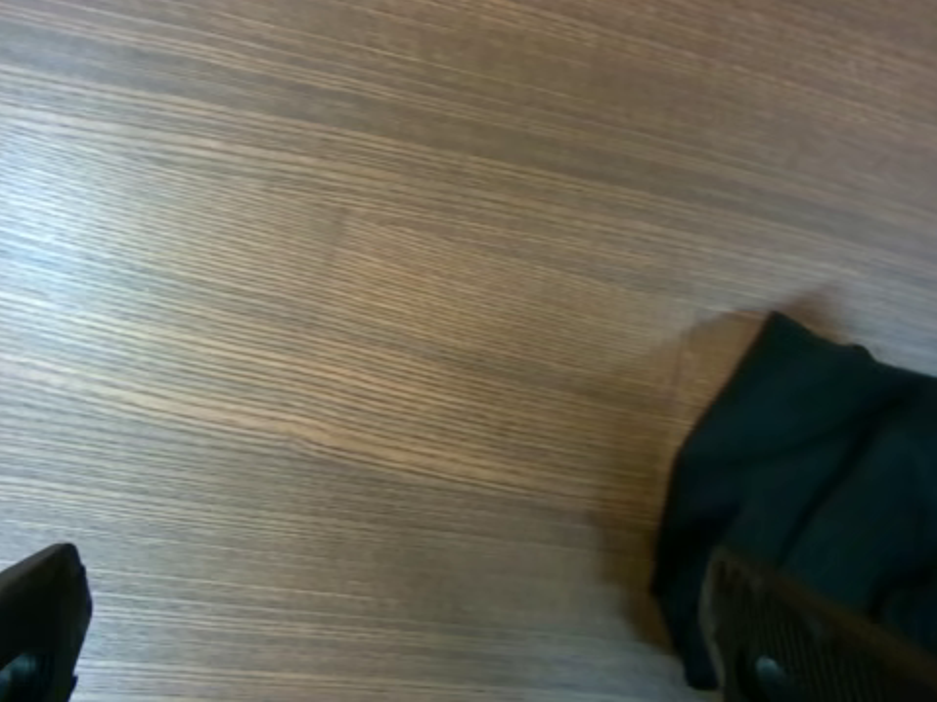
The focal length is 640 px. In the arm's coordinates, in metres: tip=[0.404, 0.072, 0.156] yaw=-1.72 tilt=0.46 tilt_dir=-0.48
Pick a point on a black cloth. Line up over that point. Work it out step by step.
Black cloth: at (849, 468)
Going straight down, the gripper lands at: (332, 425)
Error right in the image ≈ 0.229 m
Error up in the image ≈ -0.020 m
Image right, in the arm's axes = (cos(yaw), sin(yaw)) = (cos(-1.72), sin(-1.72)) = (-0.149, -0.989)
Image up, in the arm's axes = (-sin(yaw), cos(yaw)) = (0.989, -0.149)
Move = error right × image right + error up × image up = 0.229 × (-0.149, -0.989) + (-0.020) × (0.989, -0.149) = (-0.054, -0.224) m
Target = tip + move = (0.404, 0.072) + (-0.054, -0.224) = (0.350, -0.152) m
Length of the move = √((-0.054)² + (-0.224)²) = 0.230 m
Lined up already (within 0.02 m)? 0.230 ≥ 0.02, so no
